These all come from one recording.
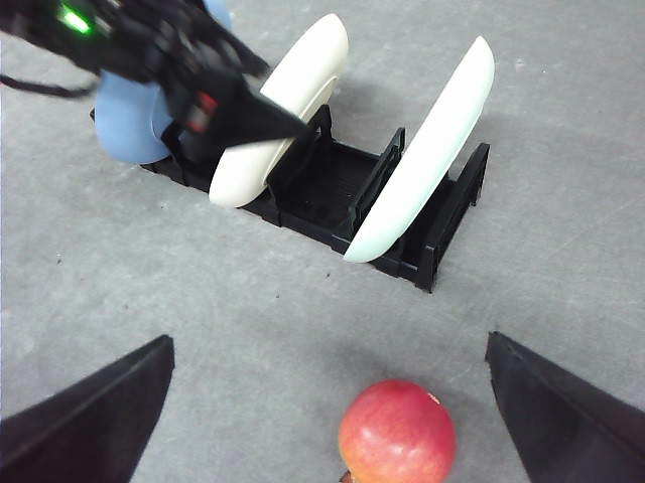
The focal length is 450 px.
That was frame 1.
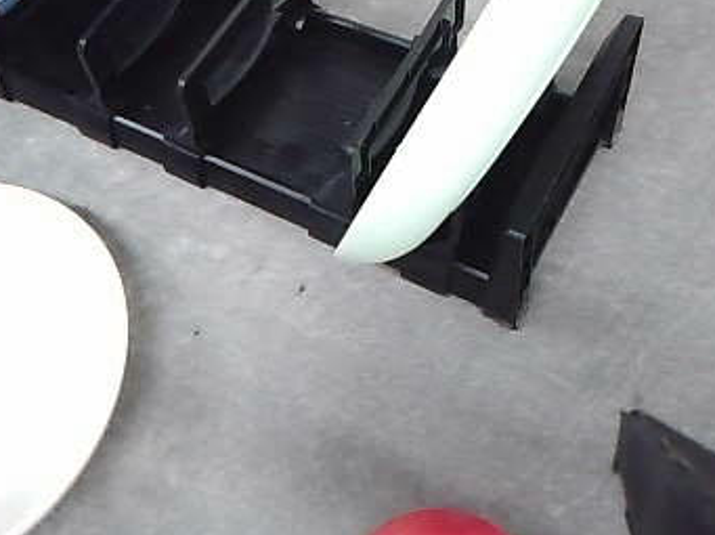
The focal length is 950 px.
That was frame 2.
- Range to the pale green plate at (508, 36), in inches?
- Judging by eye, the pale green plate at (508, 36) is 11.4 in from the camera.
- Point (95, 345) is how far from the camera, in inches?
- Point (95, 345) appears at a camera distance of 17.1 in.
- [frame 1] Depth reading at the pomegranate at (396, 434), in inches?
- The pomegranate at (396, 434) is at a depth of 11.6 in.
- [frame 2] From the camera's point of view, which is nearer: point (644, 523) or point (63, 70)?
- Comparing point (644, 523) with point (63, 70), the nearer to the camera is point (644, 523).
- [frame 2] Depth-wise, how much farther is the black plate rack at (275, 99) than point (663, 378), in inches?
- Measured from the camera, the black plate rack at (275, 99) sits behind point (663, 378) by 3.3 in.
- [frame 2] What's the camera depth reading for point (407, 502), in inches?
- In camera coordinates, point (407, 502) has a depth of 15.5 in.
